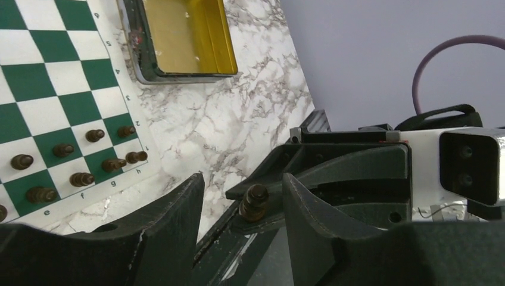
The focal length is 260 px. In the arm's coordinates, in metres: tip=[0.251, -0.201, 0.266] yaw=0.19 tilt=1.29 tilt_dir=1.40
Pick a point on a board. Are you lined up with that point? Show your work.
Board: pixel (67, 95)
Going straight down, the gripper lands at: (85, 195)
Offset right in the image: about -0.036 m
Offset up in the image: about 0.113 m
Image right, in the arm's axes = (cos(yaw), sin(yaw)) = (cos(0.19), sin(0.19)) = (0.982, 0.189)
Image up, in the arm's axes = (-sin(yaw), cos(yaw)) = (-0.189, 0.982)
Move = offset right * image right + offset up * image up = -0.036 * (0.982, 0.189) + 0.113 * (-0.189, 0.982) = (-0.057, 0.104) m
New position = tip + move = (0.251, -0.201) + (-0.057, 0.104) = (0.194, -0.097) m
Length of the move = sqrt((-0.057)^2 + 0.104^2) = 0.119 m
Lined up (within 0.02 m)? 0.119 >= 0.02, so no
